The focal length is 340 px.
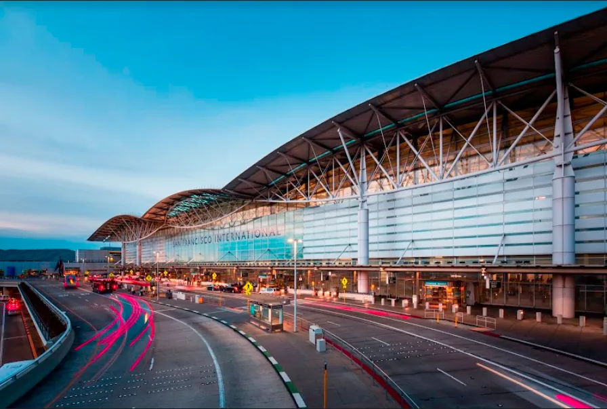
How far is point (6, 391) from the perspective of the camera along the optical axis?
1223 cm

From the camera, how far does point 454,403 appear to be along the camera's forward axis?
1178 cm

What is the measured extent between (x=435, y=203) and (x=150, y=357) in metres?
31.5

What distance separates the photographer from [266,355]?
57.8 feet

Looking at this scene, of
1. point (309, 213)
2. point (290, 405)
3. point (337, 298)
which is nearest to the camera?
point (290, 405)

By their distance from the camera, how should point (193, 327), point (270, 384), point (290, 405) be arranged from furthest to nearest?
point (193, 327) > point (270, 384) > point (290, 405)

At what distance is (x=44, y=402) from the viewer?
1250 cm

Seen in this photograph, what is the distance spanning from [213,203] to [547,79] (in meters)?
61.8

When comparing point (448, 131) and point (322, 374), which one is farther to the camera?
point (448, 131)

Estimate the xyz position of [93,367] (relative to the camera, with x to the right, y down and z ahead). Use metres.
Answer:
(-10.38, 8.03, 16.58)

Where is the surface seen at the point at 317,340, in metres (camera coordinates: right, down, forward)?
(0.74, 7.24, 17.84)

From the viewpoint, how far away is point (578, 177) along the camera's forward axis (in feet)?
92.9

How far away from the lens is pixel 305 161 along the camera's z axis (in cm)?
4853

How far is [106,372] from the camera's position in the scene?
51.3ft

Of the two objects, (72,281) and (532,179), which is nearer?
(532,179)

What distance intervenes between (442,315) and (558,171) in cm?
1493

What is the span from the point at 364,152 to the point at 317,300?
19.7 metres

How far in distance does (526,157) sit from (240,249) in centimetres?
5200

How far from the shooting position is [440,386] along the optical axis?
44.0ft

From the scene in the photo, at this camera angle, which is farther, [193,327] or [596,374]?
[193,327]

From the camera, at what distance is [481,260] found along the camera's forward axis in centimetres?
3356

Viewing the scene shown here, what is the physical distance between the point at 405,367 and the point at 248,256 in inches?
2082

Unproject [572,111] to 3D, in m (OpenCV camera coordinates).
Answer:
(23.81, -8.20, 29.69)
